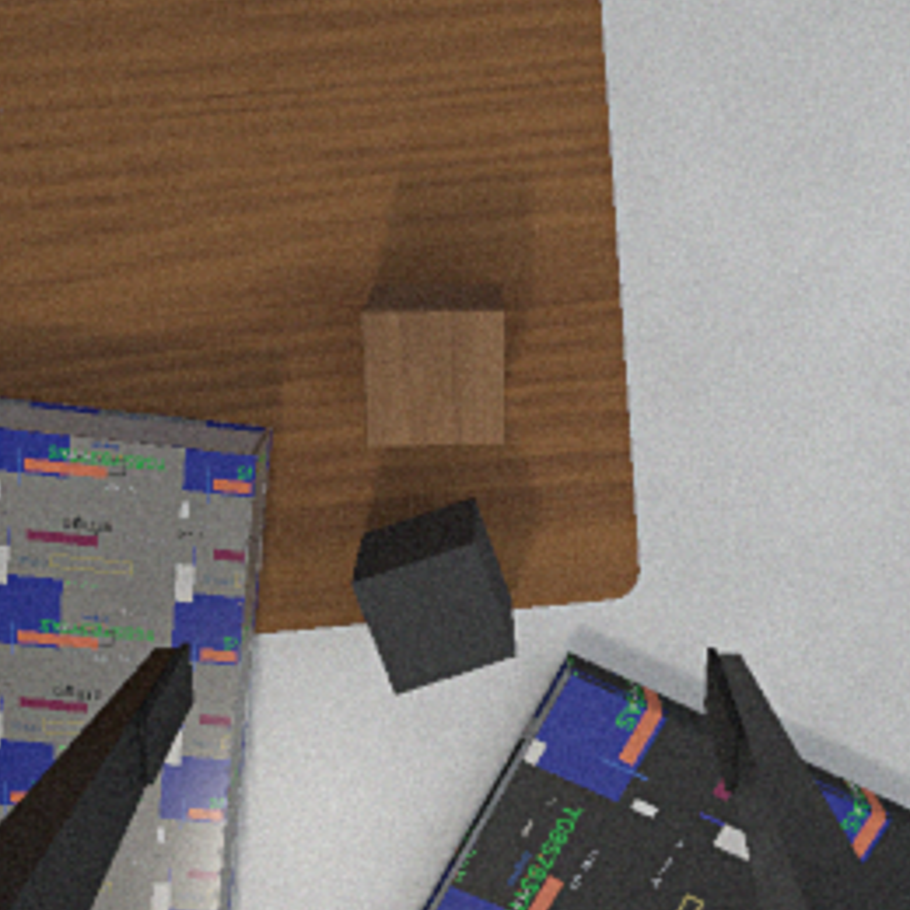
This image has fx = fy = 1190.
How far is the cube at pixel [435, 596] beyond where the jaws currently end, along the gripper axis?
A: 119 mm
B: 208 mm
B
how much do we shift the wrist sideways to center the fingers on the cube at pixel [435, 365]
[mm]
18 mm left
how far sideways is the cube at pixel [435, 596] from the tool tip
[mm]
19 mm left
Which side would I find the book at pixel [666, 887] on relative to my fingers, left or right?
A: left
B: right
B
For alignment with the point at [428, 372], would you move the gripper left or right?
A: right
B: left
B
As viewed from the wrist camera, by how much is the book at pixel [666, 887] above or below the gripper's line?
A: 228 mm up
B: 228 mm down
B
